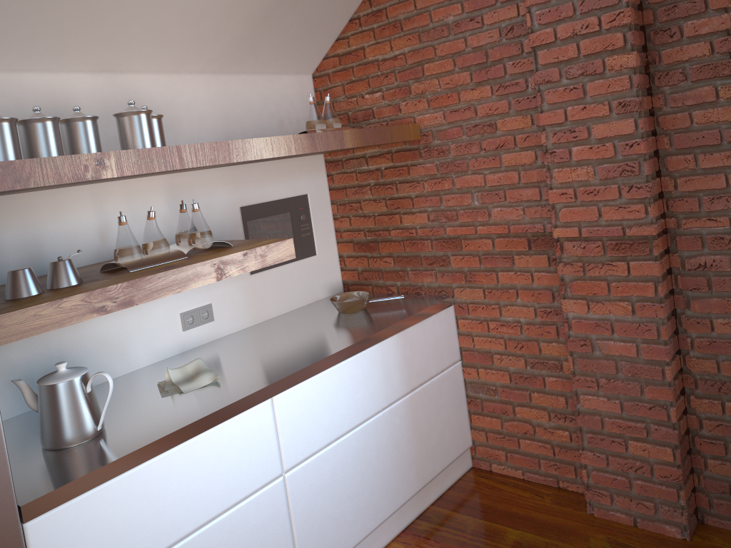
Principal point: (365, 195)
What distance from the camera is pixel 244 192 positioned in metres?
3.02

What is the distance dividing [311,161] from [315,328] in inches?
38.4

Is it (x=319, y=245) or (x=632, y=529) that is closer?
(x=632, y=529)

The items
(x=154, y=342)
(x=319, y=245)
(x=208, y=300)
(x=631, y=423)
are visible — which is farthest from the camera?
(x=319, y=245)

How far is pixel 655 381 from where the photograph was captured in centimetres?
235

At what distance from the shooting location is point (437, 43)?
291cm

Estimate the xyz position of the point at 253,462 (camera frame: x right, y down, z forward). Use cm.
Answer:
(-37, 88, 207)

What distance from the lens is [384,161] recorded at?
319 centimetres

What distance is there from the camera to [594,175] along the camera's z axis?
7.82 feet

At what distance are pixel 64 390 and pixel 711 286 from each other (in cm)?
222

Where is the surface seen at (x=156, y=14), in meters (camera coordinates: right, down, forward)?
(-0.81, -0.70, 2.43)

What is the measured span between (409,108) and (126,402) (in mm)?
1769

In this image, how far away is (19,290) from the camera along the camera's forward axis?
1813 millimetres

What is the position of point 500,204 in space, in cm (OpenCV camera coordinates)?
(61, 4, 282)

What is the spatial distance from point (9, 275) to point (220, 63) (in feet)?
4.62

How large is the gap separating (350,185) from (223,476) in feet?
5.65

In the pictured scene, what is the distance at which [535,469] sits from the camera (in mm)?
2875

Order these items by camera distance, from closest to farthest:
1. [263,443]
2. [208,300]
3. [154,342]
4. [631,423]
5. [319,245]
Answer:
[263,443] < [631,423] < [154,342] < [208,300] < [319,245]

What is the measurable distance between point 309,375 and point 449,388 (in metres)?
0.94

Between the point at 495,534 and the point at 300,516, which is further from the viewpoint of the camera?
the point at 495,534

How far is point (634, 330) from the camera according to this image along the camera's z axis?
2.36m

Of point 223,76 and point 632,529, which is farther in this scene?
point 223,76

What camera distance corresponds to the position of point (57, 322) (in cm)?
168
